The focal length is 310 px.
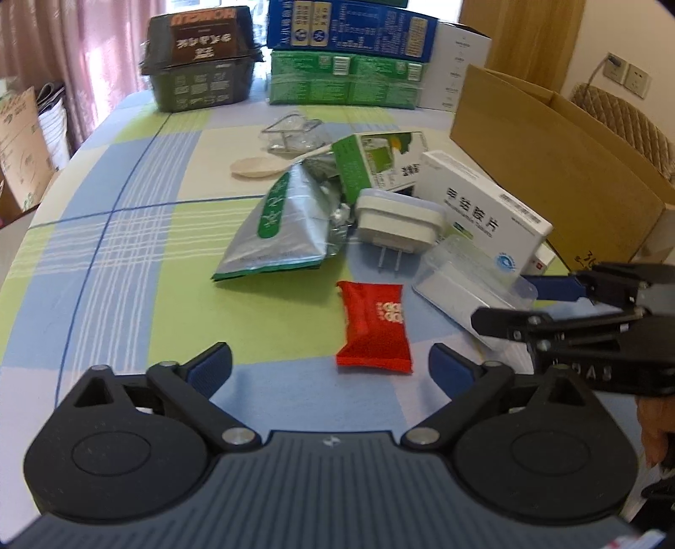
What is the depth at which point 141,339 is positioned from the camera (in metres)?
0.178

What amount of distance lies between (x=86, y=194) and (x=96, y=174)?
0.043 metres

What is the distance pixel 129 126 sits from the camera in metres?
0.391

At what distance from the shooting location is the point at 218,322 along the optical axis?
19.6cm

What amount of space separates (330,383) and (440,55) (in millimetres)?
562

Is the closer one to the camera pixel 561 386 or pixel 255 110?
pixel 561 386

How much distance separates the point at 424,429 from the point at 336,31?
1.694 feet

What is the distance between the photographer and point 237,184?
0.989ft

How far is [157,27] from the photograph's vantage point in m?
0.305

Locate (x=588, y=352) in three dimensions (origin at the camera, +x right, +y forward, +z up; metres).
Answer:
(0.118, 0.105, -0.038)

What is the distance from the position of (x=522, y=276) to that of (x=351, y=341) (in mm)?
138

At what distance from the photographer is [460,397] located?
74 millimetres

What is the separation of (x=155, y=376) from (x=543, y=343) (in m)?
0.168

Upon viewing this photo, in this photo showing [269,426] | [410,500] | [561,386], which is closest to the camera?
[410,500]

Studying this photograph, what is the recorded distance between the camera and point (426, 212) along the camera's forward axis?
202 mm

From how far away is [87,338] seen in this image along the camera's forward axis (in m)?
0.169

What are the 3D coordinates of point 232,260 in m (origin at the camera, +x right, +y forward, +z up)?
(-0.069, 0.214, 0.007)

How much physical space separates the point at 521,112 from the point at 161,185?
41.4 cm

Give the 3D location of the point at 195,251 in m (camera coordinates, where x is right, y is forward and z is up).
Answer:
(-0.108, 0.235, 0.015)

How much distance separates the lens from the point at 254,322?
199 millimetres

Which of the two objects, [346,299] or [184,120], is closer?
[346,299]

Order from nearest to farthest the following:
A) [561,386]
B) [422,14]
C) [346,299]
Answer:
[561,386] < [346,299] < [422,14]

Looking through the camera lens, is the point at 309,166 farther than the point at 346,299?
Yes
